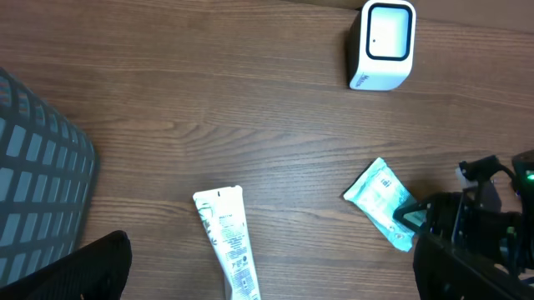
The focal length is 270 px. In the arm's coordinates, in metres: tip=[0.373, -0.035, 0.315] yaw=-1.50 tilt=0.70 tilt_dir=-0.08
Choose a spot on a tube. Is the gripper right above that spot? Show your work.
Tube: at (218, 202)
Going straight down, the gripper lands at: (241, 223)
Error right in the picture ≈ -0.033 m
Error up in the picture ≈ 0.028 m
Picture right, in the arm's axes = (cos(yaw), sin(yaw)) = (cos(-1.50), sin(-1.50)) = (0.071, -0.997)
Picture up, in the arm's axes = (-sin(yaw), cos(yaw)) = (0.997, 0.071)
Move = error right × picture right + error up × picture up = -0.033 × (0.071, -0.997) + 0.028 × (0.997, 0.071) = (0.026, 0.035) m
Target = tip + move = (0.373, -0.035) + (0.026, 0.035) = (0.399, 0.000) m
Length of the move = √(0.026² + 0.035²) = 0.044 m
Lined up (within 0.02 m)? 0.044 ≥ 0.02, so no
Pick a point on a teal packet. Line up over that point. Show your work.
Teal packet: at (377, 192)
Going straight down, the gripper lands at: (241, 223)
Error right in the picture ≈ 0.214 m
Error up in the picture ≈ 0.047 m
Picture right, in the arm's axes = (cos(yaw), sin(yaw)) = (cos(-1.50), sin(-1.50)) = (0.071, -0.997)
Picture up, in the arm's axes = (-sin(yaw), cos(yaw)) = (0.997, 0.071)
Move = error right × picture right + error up × picture up = 0.214 × (0.071, -0.997) + 0.047 × (0.997, 0.071) = (0.062, -0.210) m
Target = tip + move = (0.373, -0.035) + (0.062, -0.210) = (0.435, -0.245) m
Length of the move = √(0.062² + (-0.210)²) = 0.219 m
Lined up already (within 0.02 m)? 0.219 ≥ 0.02, so no
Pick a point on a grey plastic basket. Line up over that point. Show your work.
Grey plastic basket: at (48, 157)
Going straight down, the gripper lands at: (241, 223)
Error right in the picture ≈ -0.196 m
Error up in the picture ≈ 0.065 m
Picture right, in the arm's axes = (cos(yaw), sin(yaw)) = (cos(-1.50), sin(-1.50)) = (0.071, -0.997)
Picture up, in the arm's axes = (-sin(yaw), cos(yaw)) = (0.997, 0.071)
Move = error right × picture right + error up × picture up = -0.196 × (0.071, -0.997) + 0.065 × (0.997, 0.071) = (0.051, 0.200) m
Target = tip + move = (0.373, -0.035) + (0.051, 0.200) = (0.424, 0.165) m
Length of the move = √(0.051² + 0.200²) = 0.206 m
Lined up already (within 0.02 m)? 0.206 ≥ 0.02, so no
